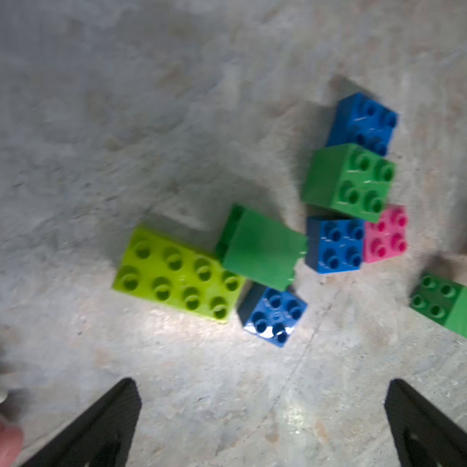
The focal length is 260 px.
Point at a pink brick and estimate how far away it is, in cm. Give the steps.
Pixel: (384, 234)
Edges: (385, 209), (385, 259)
Apparent size = 259 - 209 = 50 px
Physical size ≈ 3.1 cm
Depth = focal length · physical size / apparent size = 260 · 3.1 / 50 = 16.1 cm
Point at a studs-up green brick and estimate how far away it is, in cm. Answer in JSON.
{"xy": [350, 182], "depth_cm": 13.6}
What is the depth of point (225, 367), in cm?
17.9
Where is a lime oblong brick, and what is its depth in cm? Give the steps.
Pixel: (176, 275)
Edges: (124, 255), (237, 302)
Apparent size = √((237 - 124)² + (302 - 255)²) = 122 px
Physical size ≈ 6.3 cm
Depth = focal length · physical size / apparent size = 260 · 6.3 / 122 = 13.4 cm
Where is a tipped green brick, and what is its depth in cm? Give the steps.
Pixel: (260, 250)
Edges: (248, 278), (274, 220)
Apparent size = √((274 - 248)² + (278 - 220)²) = 64 px
Physical size ≈ 3.1 cm
Depth = focal length · physical size / apparent size = 260 · 3.1 / 64 = 12.6 cm
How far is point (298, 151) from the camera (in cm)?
16.5
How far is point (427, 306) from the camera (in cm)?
20.7
